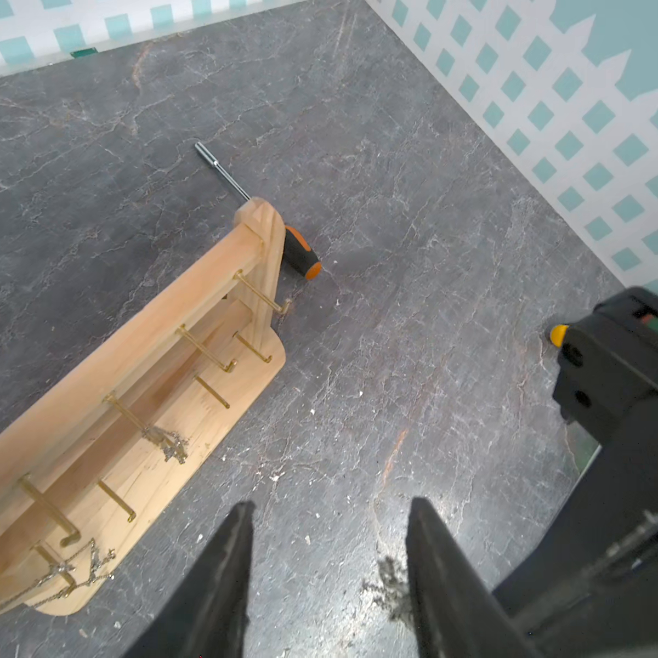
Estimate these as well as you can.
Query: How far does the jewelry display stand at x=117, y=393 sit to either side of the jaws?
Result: 93 mm left.
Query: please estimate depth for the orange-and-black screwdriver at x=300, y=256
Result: 380 mm.
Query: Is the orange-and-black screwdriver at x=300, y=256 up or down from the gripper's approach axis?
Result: Down.
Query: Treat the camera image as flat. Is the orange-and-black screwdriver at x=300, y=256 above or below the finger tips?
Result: Above.
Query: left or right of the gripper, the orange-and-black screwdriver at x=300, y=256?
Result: Left.
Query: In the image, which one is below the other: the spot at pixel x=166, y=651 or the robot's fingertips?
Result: The spot at pixel x=166, y=651.
